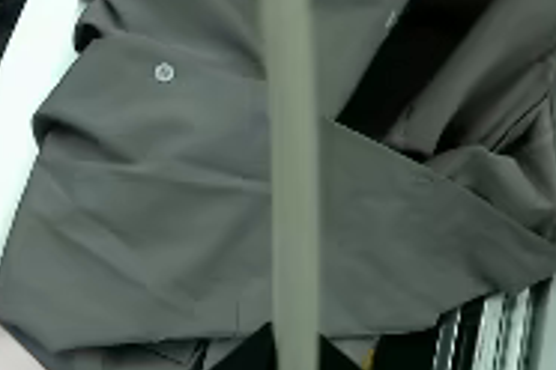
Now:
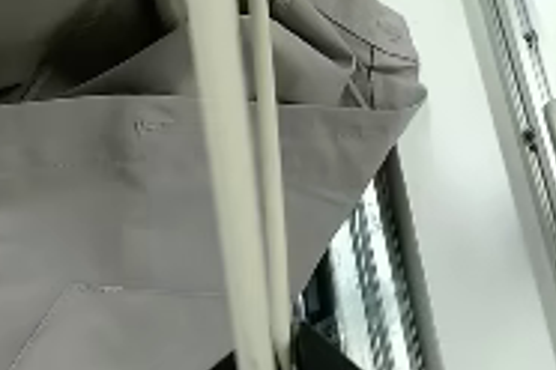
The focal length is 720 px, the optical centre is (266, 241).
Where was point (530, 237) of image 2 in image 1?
out of view
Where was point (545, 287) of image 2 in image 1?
out of view
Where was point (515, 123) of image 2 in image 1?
out of view
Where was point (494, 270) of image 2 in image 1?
out of view
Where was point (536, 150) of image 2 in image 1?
out of view
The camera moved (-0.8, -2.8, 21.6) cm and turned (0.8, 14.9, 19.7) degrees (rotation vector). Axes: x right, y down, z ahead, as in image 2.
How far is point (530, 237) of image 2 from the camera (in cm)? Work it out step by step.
Same point in image 1: out of view, so can't triangulate
Depth: about 35.2 cm
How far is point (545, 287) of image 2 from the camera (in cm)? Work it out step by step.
Same point in image 1: out of view, so can't triangulate
Depth: about 34.5 cm
